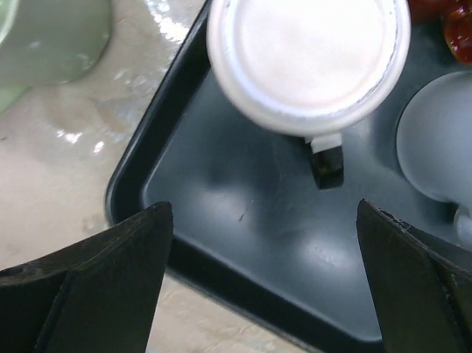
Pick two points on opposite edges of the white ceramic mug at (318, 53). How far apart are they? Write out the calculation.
True size ≈ 8.1 cm
Endpoints: (207, 53), (407, 53)
Size in pixels = 407 − 207 = 200 px
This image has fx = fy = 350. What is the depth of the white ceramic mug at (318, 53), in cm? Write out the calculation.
Distance from the camera = focal length × true size ÷ size in pixels = 350 × 8.1 ÷ 200 = 14.2 cm
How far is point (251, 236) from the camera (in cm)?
24.1
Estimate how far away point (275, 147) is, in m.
0.230
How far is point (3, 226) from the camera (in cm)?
24.3
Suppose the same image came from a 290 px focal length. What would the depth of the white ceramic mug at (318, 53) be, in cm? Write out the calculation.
Distance from the camera = focal length × true size ÷ size in pixels = 290 × 8.1 ÷ 200 = 11.7 cm
